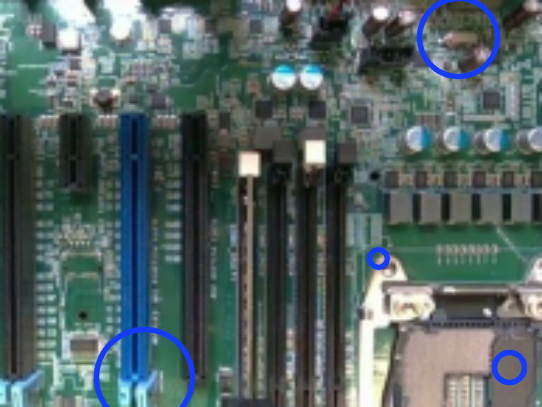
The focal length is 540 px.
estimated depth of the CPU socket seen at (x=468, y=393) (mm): 199
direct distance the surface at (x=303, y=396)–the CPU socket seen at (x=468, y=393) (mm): 59
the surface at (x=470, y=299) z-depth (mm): 198
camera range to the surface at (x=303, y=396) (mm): 191
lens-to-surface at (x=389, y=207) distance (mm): 192
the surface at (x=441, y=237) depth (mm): 198
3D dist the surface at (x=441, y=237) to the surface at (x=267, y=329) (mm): 69
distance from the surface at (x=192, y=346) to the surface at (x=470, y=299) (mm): 99
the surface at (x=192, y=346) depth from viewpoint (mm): 183
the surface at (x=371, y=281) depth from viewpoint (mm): 195
